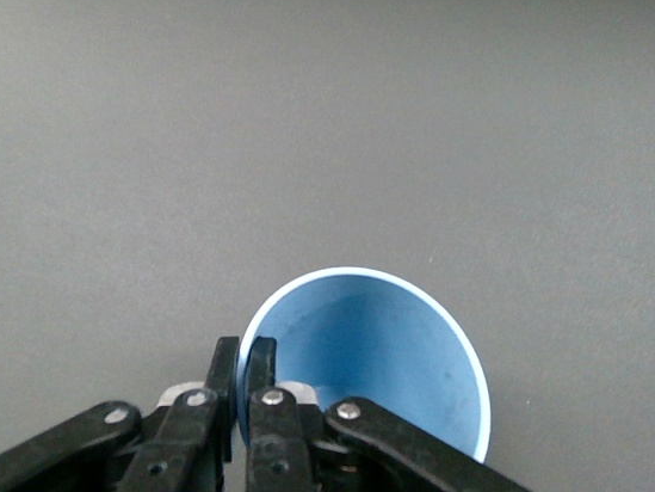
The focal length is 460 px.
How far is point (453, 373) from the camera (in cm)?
15.8
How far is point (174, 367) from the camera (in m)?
0.257
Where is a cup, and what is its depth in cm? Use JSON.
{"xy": [357, 331], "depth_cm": 19.1}
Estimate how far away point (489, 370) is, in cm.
23.8
